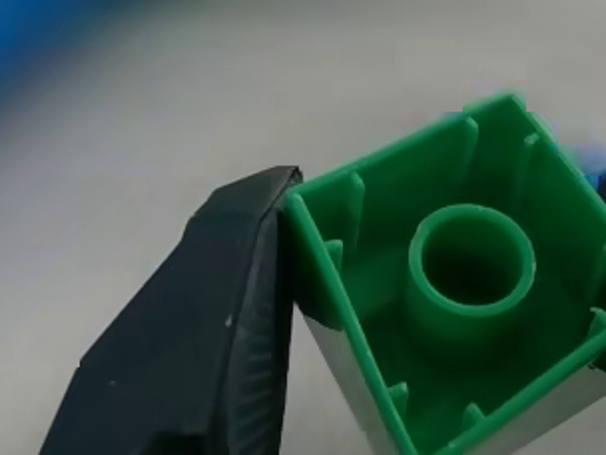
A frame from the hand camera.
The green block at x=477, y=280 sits 9.4 cm from the camera.
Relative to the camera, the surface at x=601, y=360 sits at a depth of 7.5 cm.
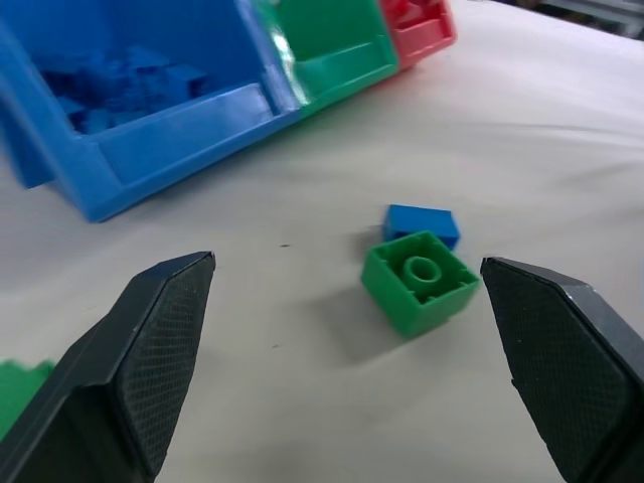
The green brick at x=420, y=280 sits 14.3 cm from the camera.
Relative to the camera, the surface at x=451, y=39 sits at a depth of 36.4 cm.
